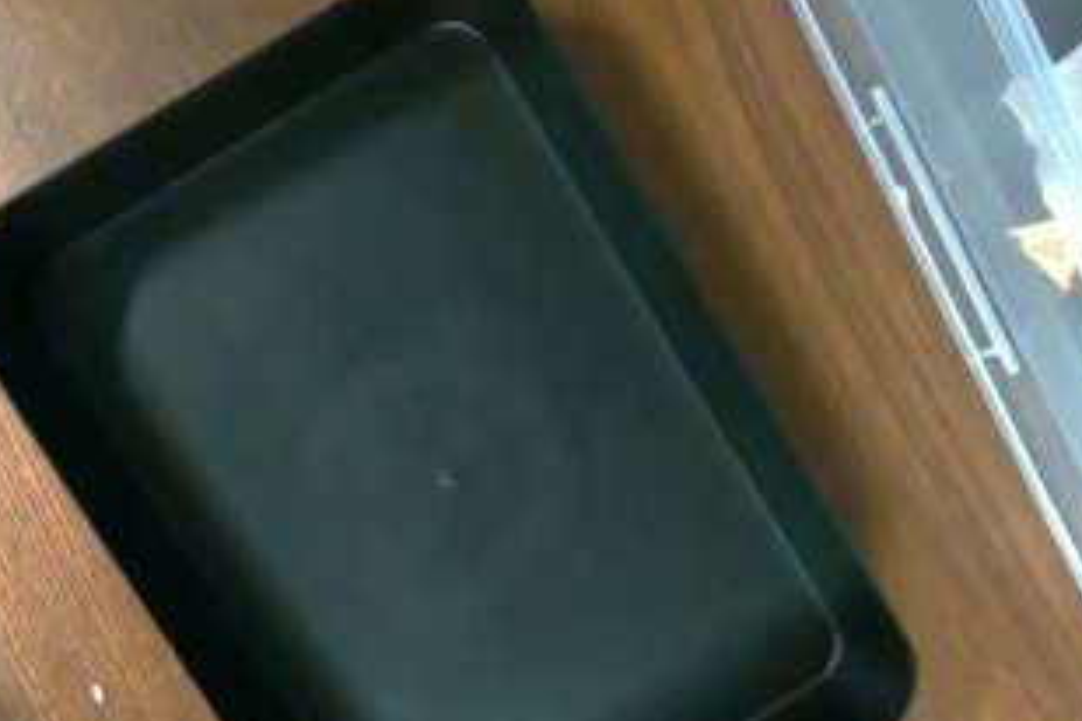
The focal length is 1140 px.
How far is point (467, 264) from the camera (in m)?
0.365
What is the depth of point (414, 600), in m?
0.371
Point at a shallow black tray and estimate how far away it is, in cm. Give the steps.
Location: (369, 372)
Opposite edges: (173, 640), (706, 310)
Span in pixels = sqrt((706 - 173)^2 + (640 - 310)^2) = 627 px
Real span ≈ 19.7 cm
Depth = focal length * real span / span in pixels = 1140 * 19.7 / 627 = 35.8 cm
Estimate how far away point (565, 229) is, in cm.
36.7
